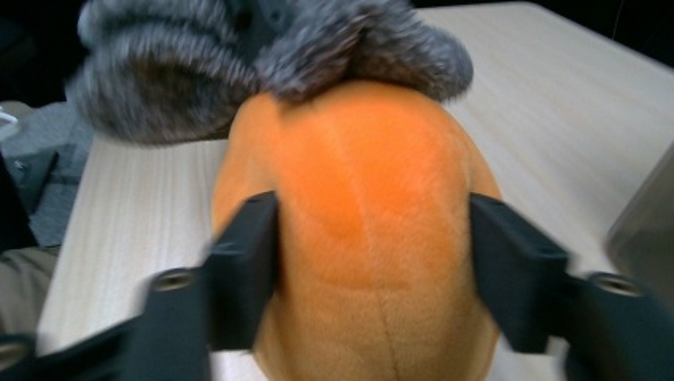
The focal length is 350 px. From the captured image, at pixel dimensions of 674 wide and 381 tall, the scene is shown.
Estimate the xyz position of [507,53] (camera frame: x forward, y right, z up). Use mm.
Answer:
(415, 207, 166)

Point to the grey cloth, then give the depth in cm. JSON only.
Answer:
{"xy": [271, 54], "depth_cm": 11.2}

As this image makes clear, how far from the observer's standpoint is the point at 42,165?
115.5 centimetres

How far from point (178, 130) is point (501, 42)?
1.422ft

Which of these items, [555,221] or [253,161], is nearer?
[253,161]

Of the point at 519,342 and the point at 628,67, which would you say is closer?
the point at 519,342

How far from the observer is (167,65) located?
0.129m

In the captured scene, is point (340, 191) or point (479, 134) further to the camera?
point (479, 134)

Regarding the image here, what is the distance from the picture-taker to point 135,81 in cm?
13.5

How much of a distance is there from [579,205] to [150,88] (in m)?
0.270

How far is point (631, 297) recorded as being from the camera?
61 mm

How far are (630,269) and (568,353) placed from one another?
0.176m

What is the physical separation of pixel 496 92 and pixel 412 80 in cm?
27.4

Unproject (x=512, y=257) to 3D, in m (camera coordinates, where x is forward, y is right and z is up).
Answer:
(0.074, 0.038, -0.015)

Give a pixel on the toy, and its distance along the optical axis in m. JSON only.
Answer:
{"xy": [358, 221], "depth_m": 0.080}

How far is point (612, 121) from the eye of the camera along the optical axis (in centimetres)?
31.7

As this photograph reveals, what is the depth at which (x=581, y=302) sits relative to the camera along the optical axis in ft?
0.210

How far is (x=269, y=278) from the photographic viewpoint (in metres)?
0.082

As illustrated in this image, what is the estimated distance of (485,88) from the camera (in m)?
0.353
